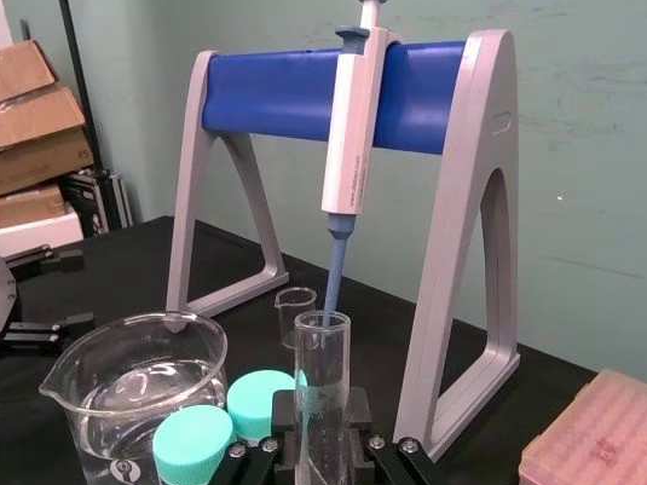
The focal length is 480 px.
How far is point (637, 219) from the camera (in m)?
0.582
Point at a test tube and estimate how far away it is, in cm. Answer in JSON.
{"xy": [323, 334], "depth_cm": 14.8}
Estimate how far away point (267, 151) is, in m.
1.079
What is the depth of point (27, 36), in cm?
213.2
